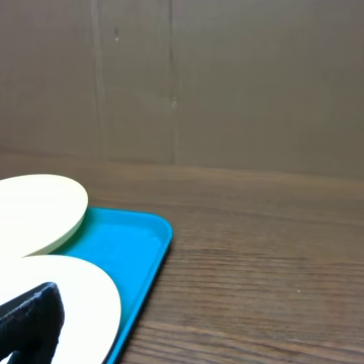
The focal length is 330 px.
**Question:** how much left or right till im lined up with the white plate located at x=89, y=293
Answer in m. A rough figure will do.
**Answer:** 0.13 m left

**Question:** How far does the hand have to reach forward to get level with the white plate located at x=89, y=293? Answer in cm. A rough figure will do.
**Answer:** approx. 17 cm

